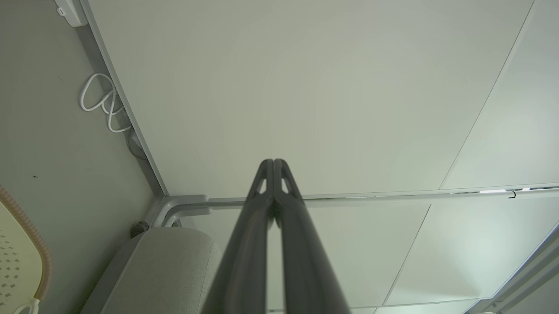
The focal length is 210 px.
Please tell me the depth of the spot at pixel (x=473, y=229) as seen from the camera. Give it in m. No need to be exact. Looks like 1.00 metres.
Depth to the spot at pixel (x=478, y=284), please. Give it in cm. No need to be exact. Estimated at 134 centimetres.
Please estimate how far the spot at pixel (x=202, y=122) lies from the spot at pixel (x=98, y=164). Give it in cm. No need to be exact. I get 34 centimetres.
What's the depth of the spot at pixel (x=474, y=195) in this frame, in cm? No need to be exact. 88 centimetres from the camera.
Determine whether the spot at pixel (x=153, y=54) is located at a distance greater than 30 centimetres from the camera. yep
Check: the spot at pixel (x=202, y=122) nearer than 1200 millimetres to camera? yep
